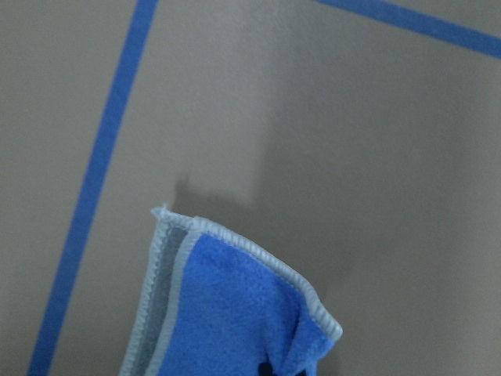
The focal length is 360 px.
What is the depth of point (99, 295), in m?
0.180
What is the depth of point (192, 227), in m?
0.172
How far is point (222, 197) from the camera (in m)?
0.182
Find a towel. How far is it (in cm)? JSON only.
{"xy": [225, 309], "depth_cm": 16.4}
